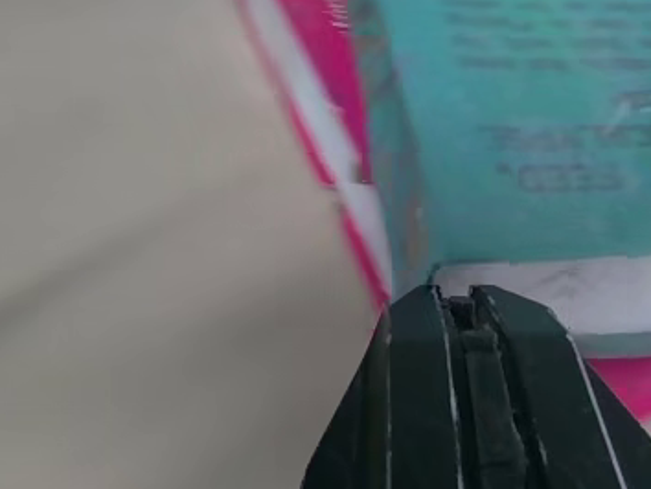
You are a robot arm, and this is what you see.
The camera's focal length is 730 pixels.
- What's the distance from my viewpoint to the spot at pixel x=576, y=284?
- 10.6 cm, roughly.
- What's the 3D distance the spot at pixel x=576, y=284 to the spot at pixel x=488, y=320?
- 3.2 cm
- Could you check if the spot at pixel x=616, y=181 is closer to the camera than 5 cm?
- no
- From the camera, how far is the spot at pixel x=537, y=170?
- The depth is 10.9 cm.
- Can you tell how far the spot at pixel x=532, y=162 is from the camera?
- Somewhere near 11.0 cm.
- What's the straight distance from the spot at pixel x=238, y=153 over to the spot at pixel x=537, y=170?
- roughly 9.5 cm
